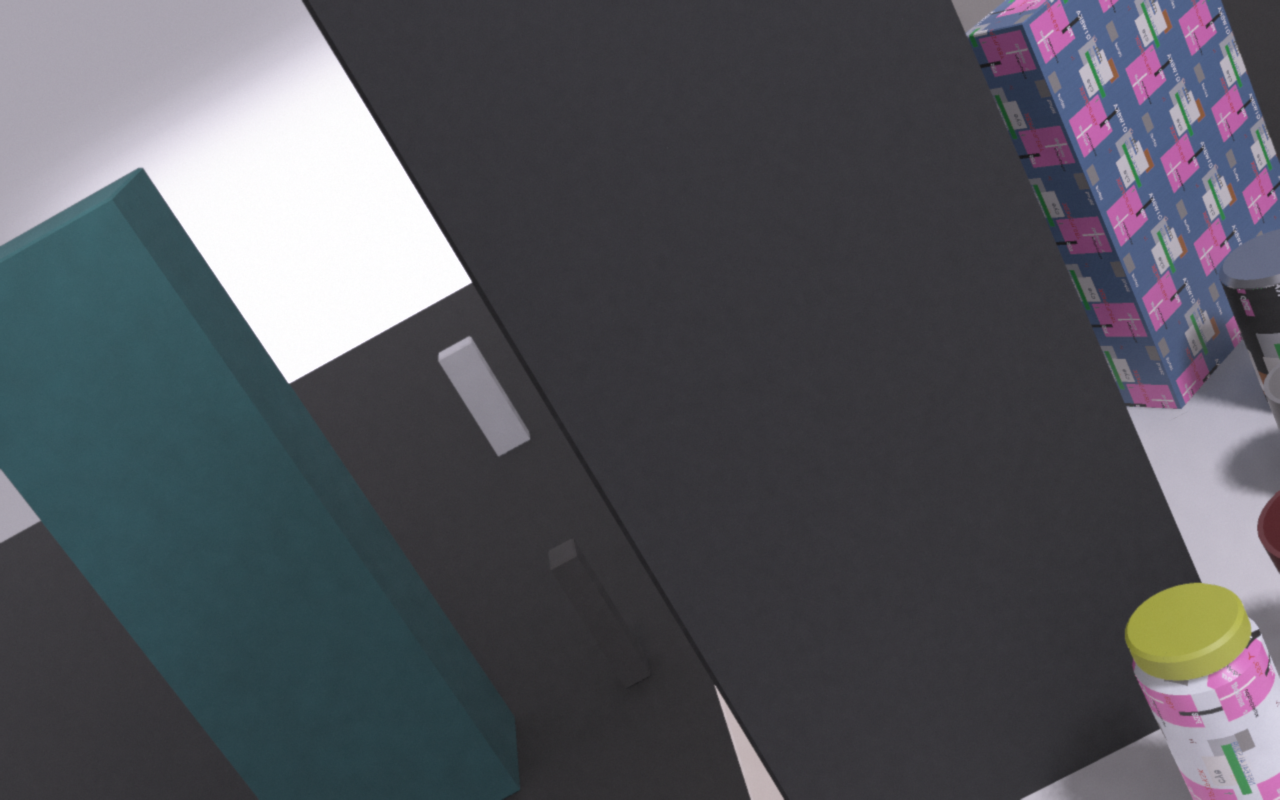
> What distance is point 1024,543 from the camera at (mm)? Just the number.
776
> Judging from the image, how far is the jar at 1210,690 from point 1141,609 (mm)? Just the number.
54
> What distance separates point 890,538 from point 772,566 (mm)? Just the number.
63
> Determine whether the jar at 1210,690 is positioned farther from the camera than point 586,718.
No.
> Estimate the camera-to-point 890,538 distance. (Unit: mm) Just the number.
766
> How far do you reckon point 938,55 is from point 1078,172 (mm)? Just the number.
376
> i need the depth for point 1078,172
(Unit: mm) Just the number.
1019
